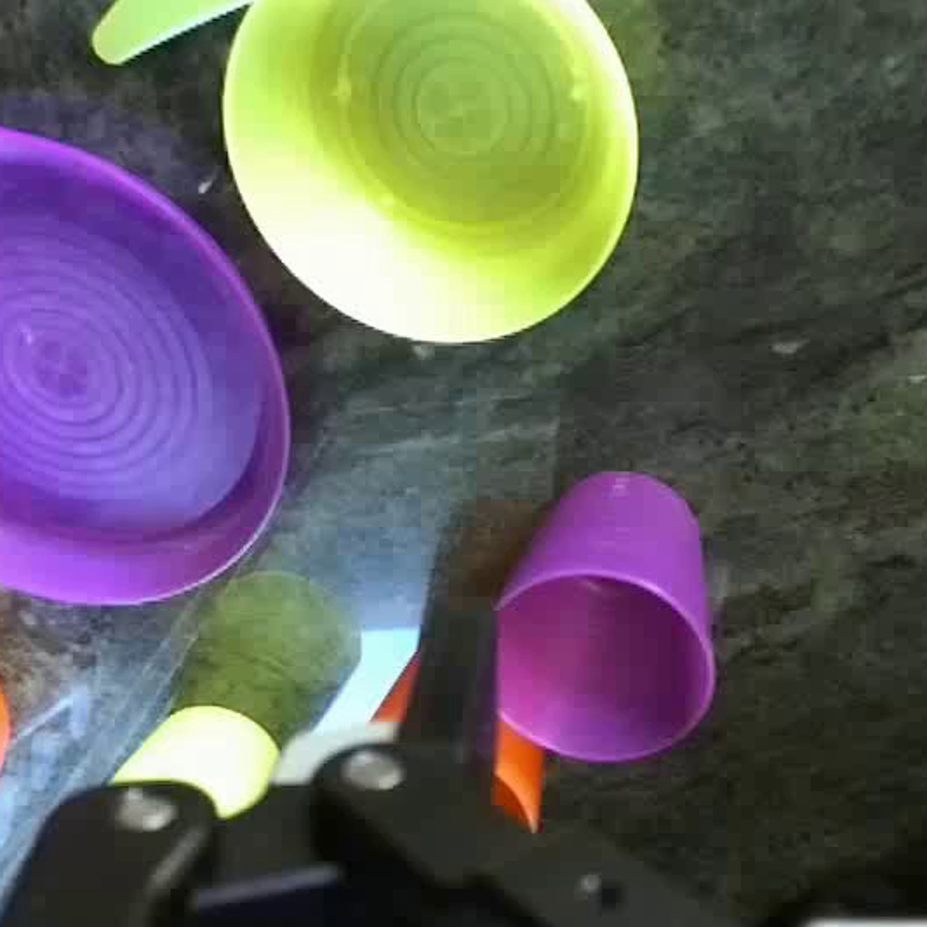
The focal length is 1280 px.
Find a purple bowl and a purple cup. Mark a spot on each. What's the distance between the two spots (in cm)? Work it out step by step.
Purple bowl: at (20, 319), depth ≈ 45.8 cm
Purple cup: at (607, 693), depth ≈ 44.7 cm
Difference in the image plane ≈ 24.9 cm
Depth difference = 45.8 - 44.7 = 1.1 cm
Straight-line distance = √(difference in the image plane² + depth difference²) = √(24.9² + 1.1²) = 24.9 cm
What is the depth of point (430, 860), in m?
0.100
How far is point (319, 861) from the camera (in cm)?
11.1
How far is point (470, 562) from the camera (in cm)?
49.6
